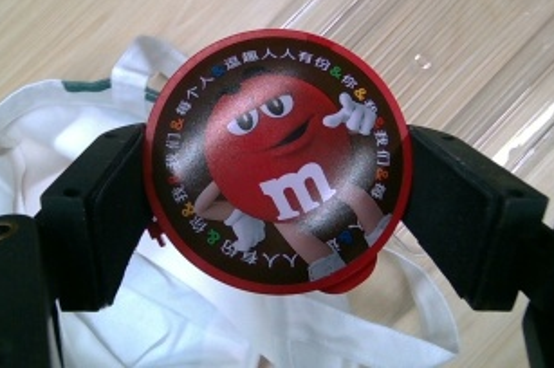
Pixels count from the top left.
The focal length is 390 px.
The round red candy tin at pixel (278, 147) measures 64 millimetres across.
